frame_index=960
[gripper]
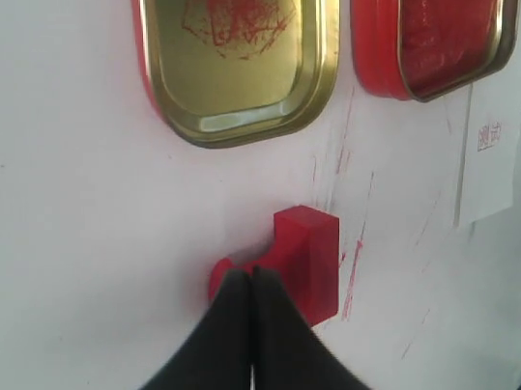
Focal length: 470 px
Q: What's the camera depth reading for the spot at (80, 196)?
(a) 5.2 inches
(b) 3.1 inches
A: (a)
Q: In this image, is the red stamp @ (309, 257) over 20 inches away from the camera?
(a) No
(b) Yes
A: (a)
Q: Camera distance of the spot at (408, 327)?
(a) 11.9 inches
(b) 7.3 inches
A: (a)
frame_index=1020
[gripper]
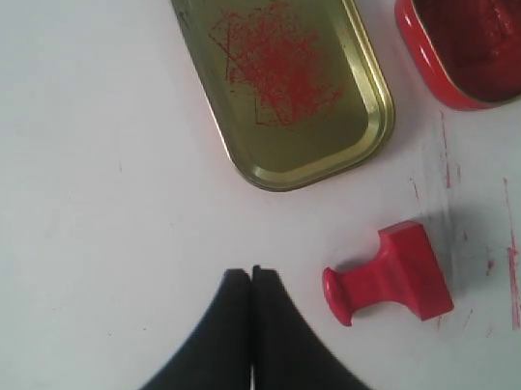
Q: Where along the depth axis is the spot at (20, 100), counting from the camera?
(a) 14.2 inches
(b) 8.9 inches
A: (b)
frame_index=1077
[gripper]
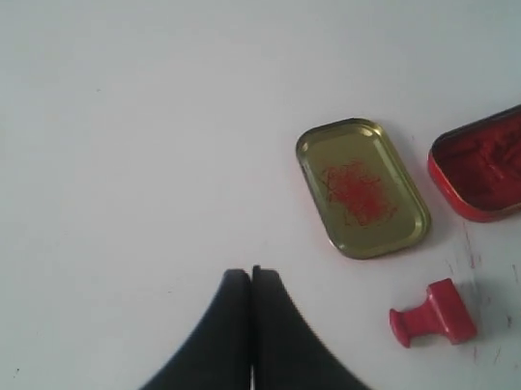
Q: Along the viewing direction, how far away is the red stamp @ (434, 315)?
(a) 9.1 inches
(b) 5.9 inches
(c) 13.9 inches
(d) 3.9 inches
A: (c)
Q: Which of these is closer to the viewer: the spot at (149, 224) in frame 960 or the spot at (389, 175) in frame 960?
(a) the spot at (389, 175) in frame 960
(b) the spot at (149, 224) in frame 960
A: (b)
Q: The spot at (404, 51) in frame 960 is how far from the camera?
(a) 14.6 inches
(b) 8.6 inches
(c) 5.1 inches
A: (b)
